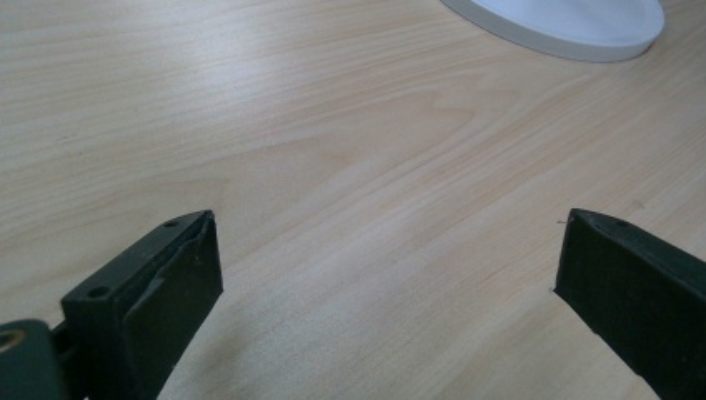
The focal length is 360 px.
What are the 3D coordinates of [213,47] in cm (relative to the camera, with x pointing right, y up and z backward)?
(-7.5, 8.2, -19.4)

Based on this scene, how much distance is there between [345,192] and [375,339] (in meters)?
0.061

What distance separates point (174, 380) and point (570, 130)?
0.223 meters

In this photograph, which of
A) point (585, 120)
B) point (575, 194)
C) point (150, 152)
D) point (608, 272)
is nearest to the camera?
point (608, 272)

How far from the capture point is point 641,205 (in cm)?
18.1

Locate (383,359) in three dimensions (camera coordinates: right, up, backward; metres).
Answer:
(0.010, -0.054, -0.122)

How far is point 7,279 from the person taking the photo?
117 mm

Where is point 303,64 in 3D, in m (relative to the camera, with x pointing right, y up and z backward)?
(-0.027, 0.075, -0.198)

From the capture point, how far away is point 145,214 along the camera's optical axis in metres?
0.137

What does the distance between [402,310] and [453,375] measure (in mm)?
27

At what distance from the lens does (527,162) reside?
18.4 centimetres

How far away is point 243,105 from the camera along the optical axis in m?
0.174

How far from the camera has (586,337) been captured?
5.41 inches

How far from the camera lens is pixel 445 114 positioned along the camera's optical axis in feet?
0.639

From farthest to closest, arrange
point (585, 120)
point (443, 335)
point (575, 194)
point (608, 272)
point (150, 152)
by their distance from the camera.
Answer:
1. point (585, 120)
2. point (575, 194)
3. point (150, 152)
4. point (443, 335)
5. point (608, 272)

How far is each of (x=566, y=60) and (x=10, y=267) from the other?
31.2 centimetres

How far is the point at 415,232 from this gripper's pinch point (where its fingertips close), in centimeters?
4.1

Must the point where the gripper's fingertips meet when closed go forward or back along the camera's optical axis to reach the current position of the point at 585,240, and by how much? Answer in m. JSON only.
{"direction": "back", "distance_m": 0.038}

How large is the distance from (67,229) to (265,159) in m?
0.077

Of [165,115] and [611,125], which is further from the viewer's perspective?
[611,125]

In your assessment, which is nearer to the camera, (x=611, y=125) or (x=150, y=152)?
(x=150, y=152)

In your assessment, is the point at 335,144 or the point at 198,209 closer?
the point at 198,209

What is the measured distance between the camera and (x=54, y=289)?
0.387ft

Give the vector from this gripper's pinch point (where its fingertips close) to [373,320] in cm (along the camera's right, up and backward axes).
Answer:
(-0.2, -3.5, -1.5)

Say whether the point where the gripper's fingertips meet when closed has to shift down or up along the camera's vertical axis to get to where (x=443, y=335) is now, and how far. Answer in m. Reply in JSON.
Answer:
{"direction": "down", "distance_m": 0.041}

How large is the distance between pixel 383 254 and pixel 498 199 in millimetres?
65

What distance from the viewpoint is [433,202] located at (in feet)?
0.529
